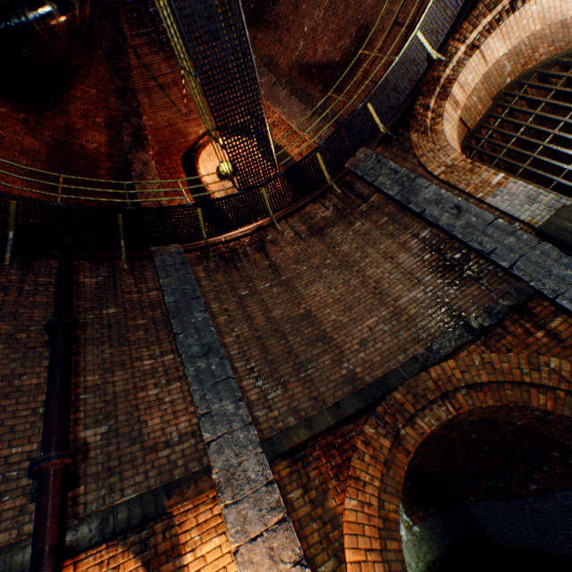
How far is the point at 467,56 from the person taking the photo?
6355mm

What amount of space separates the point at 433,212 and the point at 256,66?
25.5 ft

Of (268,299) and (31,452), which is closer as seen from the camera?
(31,452)

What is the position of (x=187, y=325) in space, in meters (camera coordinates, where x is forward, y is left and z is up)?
(5.11, 1.76, -0.71)

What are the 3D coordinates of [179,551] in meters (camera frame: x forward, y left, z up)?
(3.04, 1.13, -2.82)

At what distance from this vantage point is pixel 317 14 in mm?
8688

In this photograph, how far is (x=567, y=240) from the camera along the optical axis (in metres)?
4.38

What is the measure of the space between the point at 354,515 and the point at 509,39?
9.42m

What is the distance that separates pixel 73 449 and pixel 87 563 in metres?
1.17

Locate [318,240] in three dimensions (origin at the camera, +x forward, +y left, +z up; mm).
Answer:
(6859, -782, 1082)

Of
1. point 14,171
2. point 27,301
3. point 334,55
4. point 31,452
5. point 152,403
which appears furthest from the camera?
point 334,55

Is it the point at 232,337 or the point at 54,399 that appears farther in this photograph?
the point at 232,337

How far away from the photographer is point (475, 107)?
8039 millimetres

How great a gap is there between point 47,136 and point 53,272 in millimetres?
4655

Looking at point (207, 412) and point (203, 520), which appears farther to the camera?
point (207, 412)

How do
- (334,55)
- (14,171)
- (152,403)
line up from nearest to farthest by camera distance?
(152,403), (14,171), (334,55)

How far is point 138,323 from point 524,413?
20.7 feet

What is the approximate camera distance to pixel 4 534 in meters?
2.73

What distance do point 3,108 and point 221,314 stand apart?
7692 mm

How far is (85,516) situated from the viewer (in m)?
2.96

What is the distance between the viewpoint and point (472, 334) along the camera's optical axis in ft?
14.9

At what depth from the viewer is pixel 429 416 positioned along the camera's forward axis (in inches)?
164

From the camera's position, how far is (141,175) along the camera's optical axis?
8.20 meters
